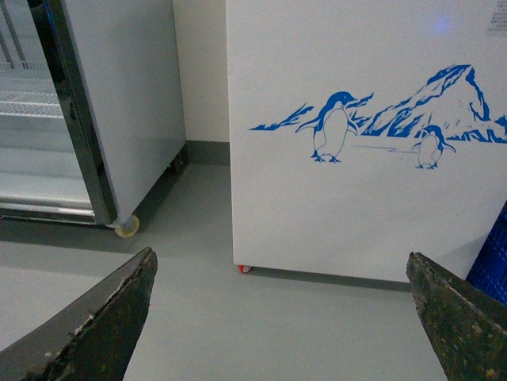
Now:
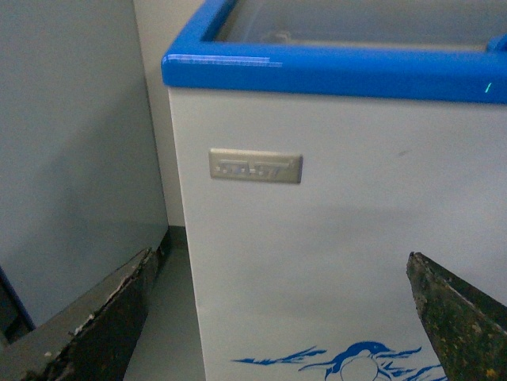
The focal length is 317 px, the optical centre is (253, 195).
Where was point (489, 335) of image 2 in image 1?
on the gripper
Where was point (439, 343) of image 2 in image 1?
on the gripper
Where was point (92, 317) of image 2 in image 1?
on the gripper
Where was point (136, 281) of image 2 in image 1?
on the gripper
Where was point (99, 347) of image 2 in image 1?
on the gripper
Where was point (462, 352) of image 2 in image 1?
on the gripper
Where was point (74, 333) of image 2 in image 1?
on the gripper
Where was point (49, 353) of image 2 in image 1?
on the gripper
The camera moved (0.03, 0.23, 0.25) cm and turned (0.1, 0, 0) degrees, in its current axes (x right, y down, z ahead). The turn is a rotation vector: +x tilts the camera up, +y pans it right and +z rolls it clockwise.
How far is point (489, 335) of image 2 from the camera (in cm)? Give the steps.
Same point in image 1: it moves with the camera, so can't triangulate
Estimated depth ≈ 7.0 cm
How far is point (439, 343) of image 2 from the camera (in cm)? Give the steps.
Same point in image 1: it moves with the camera, so can't triangulate
Estimated depth ≈ 8.6 cm
